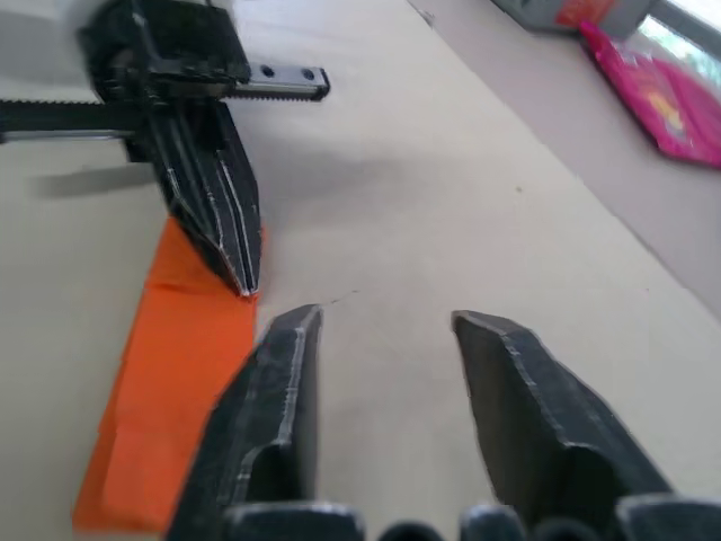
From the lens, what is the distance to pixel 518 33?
1.472 ft

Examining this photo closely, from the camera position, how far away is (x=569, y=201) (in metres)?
0.27

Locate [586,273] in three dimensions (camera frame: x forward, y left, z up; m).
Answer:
(0.230, -0.118, -0.003)

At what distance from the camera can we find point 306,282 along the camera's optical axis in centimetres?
17.1

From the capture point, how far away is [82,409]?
122 mm

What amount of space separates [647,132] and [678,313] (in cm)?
23.3

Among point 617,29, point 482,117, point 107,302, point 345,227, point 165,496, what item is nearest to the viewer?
point 165,496

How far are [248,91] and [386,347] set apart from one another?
0.348ft

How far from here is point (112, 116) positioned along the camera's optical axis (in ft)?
0.51

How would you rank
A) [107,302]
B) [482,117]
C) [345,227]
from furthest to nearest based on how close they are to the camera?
[482,117], [345,227], [107,302]

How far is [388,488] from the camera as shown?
0.13 metres

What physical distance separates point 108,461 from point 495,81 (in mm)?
356

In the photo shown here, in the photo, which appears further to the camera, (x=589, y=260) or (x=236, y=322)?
(x=589, y=260)

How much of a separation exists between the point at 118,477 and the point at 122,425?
0.045ft

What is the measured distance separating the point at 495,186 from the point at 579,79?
0.25 m

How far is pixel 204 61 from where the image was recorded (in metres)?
0.15

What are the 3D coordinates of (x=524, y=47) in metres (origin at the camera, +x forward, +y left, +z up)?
(0.428, -0.160, 0.215)

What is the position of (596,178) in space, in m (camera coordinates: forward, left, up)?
(0.302, -0.162, 0.061)

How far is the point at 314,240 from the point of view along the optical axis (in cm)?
18.6

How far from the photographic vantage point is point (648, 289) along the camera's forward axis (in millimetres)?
240

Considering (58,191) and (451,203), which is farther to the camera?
(451,203)

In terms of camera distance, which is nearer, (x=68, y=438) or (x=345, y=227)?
(x=68, y=438)

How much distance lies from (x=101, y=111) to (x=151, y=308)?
0.240 ft
